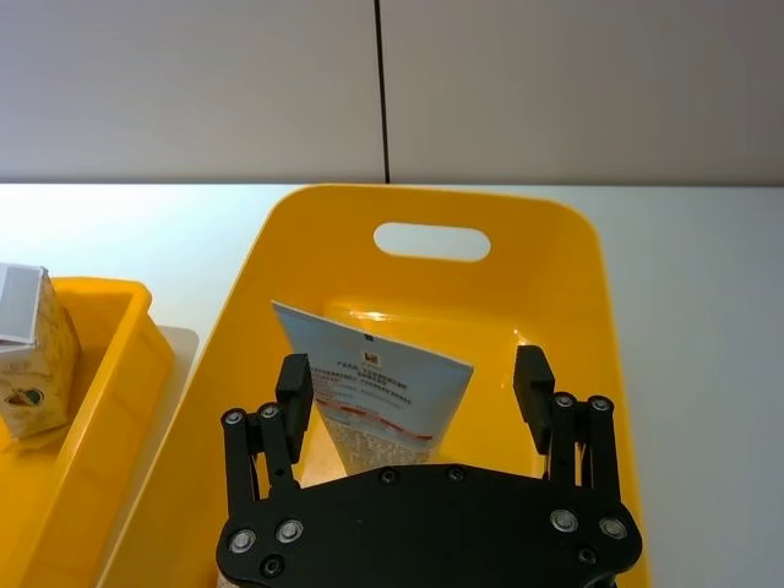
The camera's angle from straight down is 36 degrees.
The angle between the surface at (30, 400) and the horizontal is 89 degrees.
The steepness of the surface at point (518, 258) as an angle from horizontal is 82 degrees.
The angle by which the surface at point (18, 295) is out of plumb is 55 degrees.
